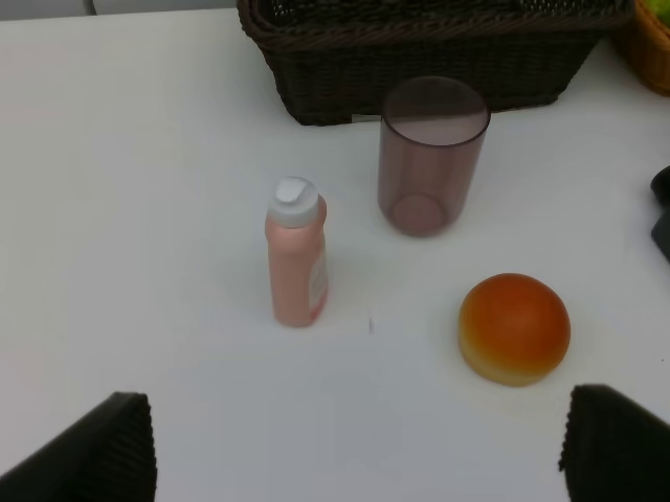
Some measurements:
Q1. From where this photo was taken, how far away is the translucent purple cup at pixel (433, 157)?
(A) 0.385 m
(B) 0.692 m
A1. A

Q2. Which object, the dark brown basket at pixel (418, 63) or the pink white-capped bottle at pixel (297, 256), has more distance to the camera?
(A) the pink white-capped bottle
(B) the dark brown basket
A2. B

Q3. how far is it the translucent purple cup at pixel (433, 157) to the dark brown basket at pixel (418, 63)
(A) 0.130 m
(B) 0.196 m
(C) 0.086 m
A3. A

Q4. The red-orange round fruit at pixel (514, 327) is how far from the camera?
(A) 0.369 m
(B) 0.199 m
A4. A

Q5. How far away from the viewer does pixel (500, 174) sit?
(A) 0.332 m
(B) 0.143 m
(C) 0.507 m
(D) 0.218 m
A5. C

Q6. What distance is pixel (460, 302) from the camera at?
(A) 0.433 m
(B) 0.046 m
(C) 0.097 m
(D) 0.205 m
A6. A

